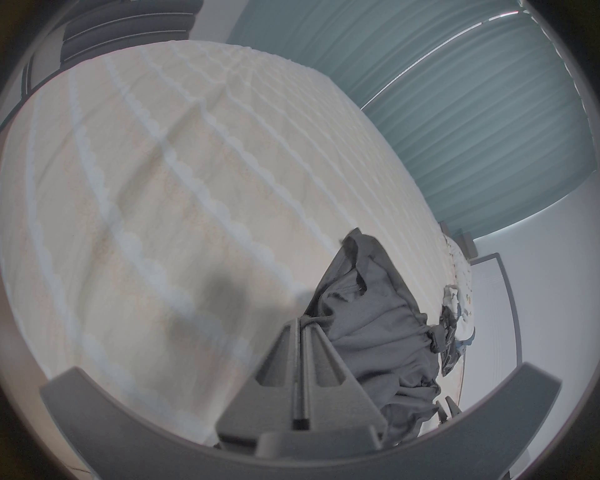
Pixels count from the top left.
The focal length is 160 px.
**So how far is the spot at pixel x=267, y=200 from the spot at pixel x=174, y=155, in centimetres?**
~11.0 cm

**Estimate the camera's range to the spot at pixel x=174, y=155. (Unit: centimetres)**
12.4 cm or so.

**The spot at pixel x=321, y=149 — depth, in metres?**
Looks like 0.287 m.

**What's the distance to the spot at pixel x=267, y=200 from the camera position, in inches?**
That's 6.9 in.

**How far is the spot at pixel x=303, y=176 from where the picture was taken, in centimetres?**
Its depth is about 22.6 cm.

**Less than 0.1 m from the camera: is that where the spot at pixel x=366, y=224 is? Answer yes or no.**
no

